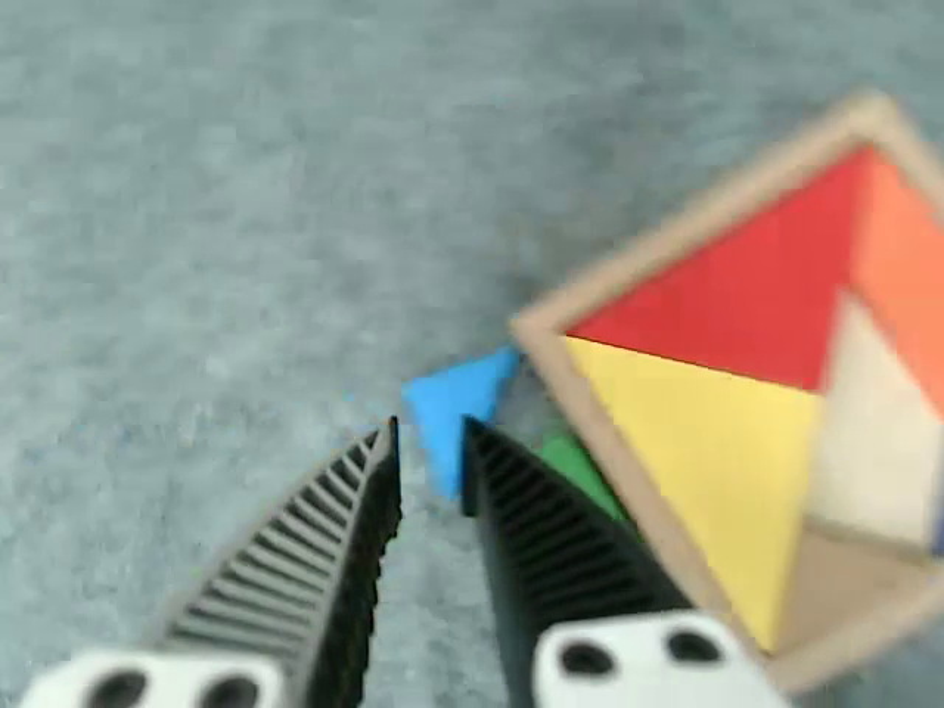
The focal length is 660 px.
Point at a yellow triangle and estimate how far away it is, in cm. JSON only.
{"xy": [723, 441], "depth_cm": 17.9}
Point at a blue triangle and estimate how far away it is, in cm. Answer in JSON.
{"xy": [466, 390], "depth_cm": 18.7}
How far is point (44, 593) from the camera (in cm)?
20.7
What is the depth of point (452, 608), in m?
0.193
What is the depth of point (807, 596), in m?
0.174
